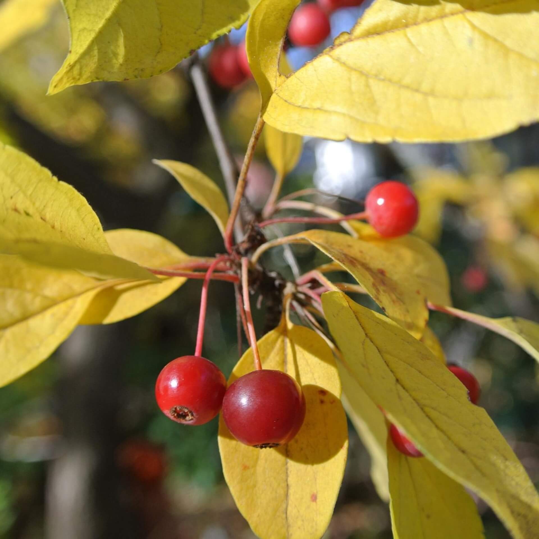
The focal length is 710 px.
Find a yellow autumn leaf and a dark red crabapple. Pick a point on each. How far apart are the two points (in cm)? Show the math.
Yellow autumn leaf: pixel (387, 271), depth ≈ 10.5 cm
Dark red crabapple: pixel (263, 408), depth ≈ 9.1 cm
Gap in the image plane ≈ 2.5 cm
Depth gap = 10.5 − 9.1 = 1.4 cm
Total distance = √(gap in the image plane² + depth gap²) = √(2.5² + 1.4²) = 2.9 cm
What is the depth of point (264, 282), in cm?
12.0
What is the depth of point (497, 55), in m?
0.08
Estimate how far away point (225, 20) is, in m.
0.09
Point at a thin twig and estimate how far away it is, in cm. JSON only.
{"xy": [215, 134], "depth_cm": 14.8}
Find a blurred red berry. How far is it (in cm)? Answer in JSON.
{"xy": [392, 209], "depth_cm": 11.7}
